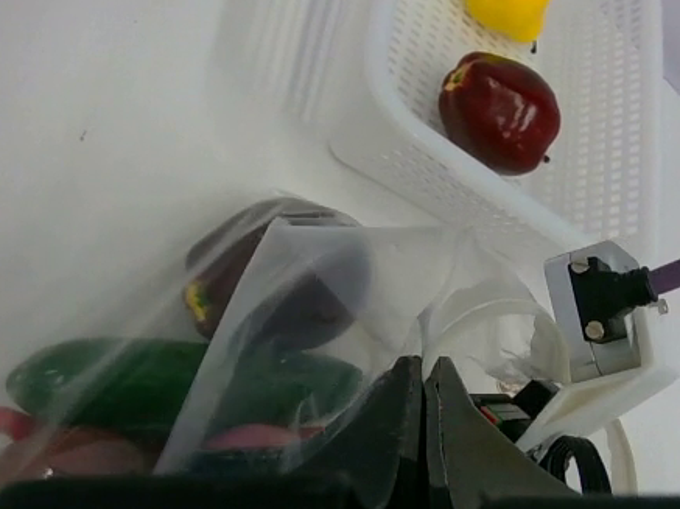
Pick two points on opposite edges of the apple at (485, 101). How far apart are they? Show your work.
Physical size ~ 8.5 cm
Edge pixels: (448, 75), (549, 145)
Size in pixels = sqrt((549 - 448)**2 + (145 - 75)**2) = 123 px
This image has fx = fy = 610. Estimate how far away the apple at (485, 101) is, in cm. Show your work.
Distance = focal length * physical size / size in pixels = 610 * 8.5 / 123 = 42.2 cm
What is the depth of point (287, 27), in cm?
38.5
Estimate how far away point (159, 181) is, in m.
0.313
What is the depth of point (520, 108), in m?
0.407
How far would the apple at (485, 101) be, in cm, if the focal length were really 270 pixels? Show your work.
Distance = focal length * physical size / size in pixels = 270 * 8.5 / 123 = 18.7 cm
